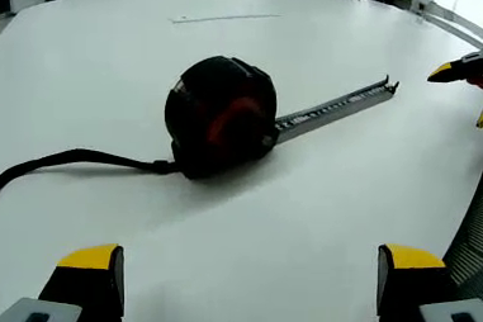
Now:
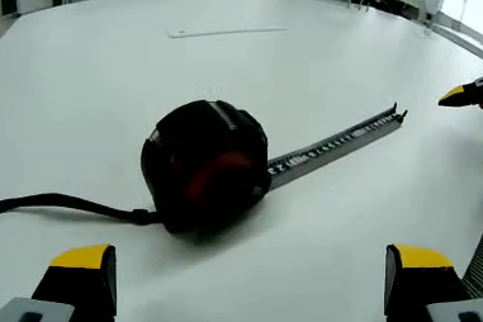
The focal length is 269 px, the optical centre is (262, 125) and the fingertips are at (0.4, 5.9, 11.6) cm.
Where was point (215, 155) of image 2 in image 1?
[234, 99]
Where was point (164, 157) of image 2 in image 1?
[188, 102]
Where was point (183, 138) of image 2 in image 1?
[205, 84]
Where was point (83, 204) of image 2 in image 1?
[106, 158]
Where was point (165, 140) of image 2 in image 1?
[189, 88]
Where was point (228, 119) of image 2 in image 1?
[244, 69]
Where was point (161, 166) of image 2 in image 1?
[185, 112]
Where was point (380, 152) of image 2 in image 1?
[375, 117]
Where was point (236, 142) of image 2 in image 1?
[251, 90]
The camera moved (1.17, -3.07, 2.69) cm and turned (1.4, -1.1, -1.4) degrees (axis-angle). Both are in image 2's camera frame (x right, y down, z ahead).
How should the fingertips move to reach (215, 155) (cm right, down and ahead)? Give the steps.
Match in image 1: (234, 99)
Lens distortion: small
Corrected for the turn = (234, 99) rotated by (-1.4, 1.1, 1.4) degrees = (240, 105)
Shift in y = 105 - 155 = -50 px
Pixels from centre = 105 - 125 = -20 px
Depth = (focal length × move down - pixels from centre × move ahead) / shift = (269 × (-3.07) - (-20) × 2.69) / (-50) = (-825.83 - (-53.8)) / (-50) = -772.03 / (-50) = 15.4 cm
Right of the camera = (x - centre x) × depth / focal length = (215 - 262) × 15.4 / 269 = -2.7 cm
Down from the camera = (y - centre y) × depth / focal length = (155 - 125) × 15.4 / 269 = 1.7 cm
Offset = (right, down, depth) - fingertips = (-2.7, 1.7, 15.4) - (0.4, 5.9, 11.6) = (-3.1, -4.2, 3.8) cm
Would closing now pinch that exact spot? no
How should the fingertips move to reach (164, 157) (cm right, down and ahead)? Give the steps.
Match in image 1: (188, 102)
Lens distortion: small
Corrected for the turn = (188, 102) rotated by (-1.4, 1.1, 1.4) degrees = (194, 107)
Shift in y = 107 - 157 = -50 px
Pixels from centre = 107 - 125 = -18 px
Depth = (focal length × move down - pixels from centre × move ahead) / shift = (269 × (-3.07) - (-18) × 2.69) / (-50) = (-825.83 - (-48.42)) / (-50) = -777.41 / (-50) = 15.5 cm
Right of the camera ≈ -6.0 cm
Down from the camera ≈ 2.0 cm
Offset = (right, down, depth) - fingertips = (-6.0, 2.0, 15.5) - (0.4, 5.9, 11.6) = (-6.4, -3.9, 3.9) cm
Would closing now pinch that exact spot? no
